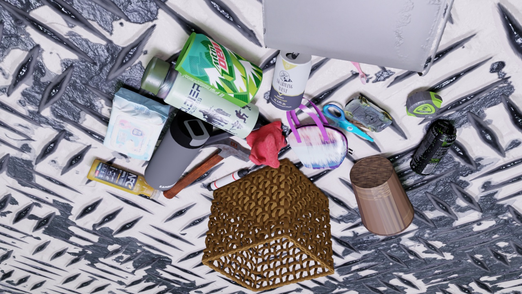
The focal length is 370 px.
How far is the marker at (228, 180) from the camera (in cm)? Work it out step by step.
Edges: (207, 188), (250, 169)
Actual span parallel to the image plane ~ 12.3 cm
Span in pixels = sqrt((250 - 207)**2 + (188 - 169)**2) = 47 px
Depth = focal length * actual span / span in pixels = 370 * 12.3 / 47 = 96.8 cm
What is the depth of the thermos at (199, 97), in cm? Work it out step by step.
Edges: (144, 71), (255, 125)
Actual span parallel to the image plane ~ 24.3 cm
Span in pixels = sqrt((255 - 144)**2 + (125 - 71)**2) = 123 px
Depth = focal length * actual span / span in pixels = 370 * 24.3 / 123 = 73.1 cm
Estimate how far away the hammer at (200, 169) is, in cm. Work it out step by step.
Edges: (163, 192), (250, 150)
Actual span parallel to the image plane ~ 24.8 cm
Span in pixels = sqrt((250 - 163)**2 + (192 - 150)**2) = 97 px
Depth = focal length * actual span / span in pixels = 370 * 24.8 / 97 = 94.6 cm
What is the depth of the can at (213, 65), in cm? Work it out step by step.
Edges: (182, 48), (258, 91)
Actual span parallel to the image plane ~ 15.8 cm
Span in pixels = sqrt((258 - 182)**2 + (91 - 48)**2) = 87 px
Depth = focal length * actual span / span in pixels = 370 * 15.8 / 87 = 67.2 cm
